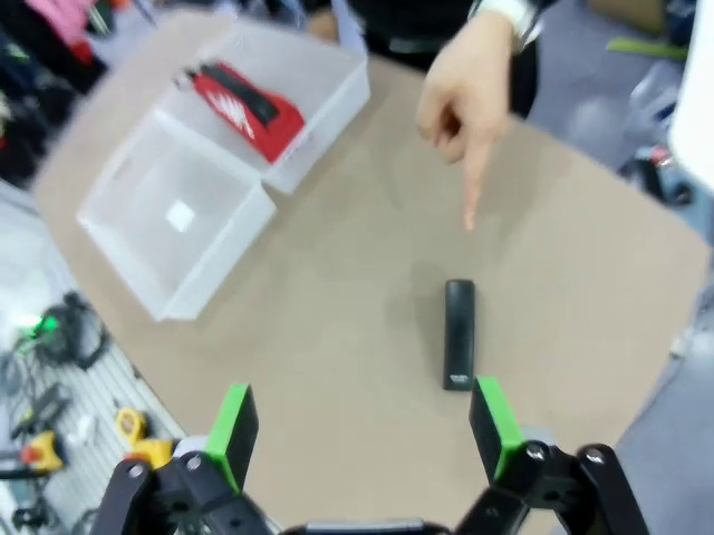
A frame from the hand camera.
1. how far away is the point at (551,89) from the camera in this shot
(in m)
Seen from the camera, the point at (551,89) lies at a depth of 1.453 m.
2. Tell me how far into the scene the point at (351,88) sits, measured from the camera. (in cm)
Measured from the camera, the point at (351,88) is 48.1 cm away.
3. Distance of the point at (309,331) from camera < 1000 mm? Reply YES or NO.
YES
